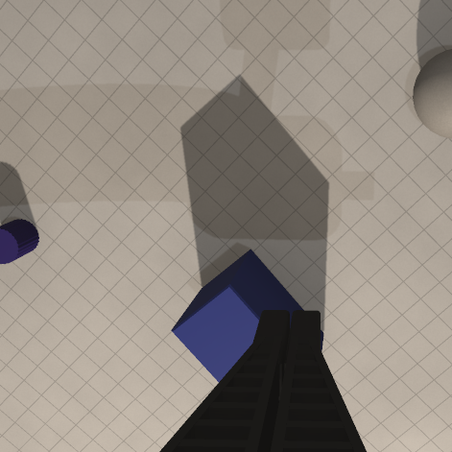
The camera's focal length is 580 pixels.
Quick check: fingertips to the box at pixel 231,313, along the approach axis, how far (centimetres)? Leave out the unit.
8.2
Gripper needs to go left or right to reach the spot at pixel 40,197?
left
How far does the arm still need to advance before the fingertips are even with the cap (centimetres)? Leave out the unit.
12.2
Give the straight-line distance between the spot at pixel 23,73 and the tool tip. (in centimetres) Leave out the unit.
21.5
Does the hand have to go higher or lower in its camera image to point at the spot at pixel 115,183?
up
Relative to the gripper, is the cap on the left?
yes
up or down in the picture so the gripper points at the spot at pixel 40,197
up
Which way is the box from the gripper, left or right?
left
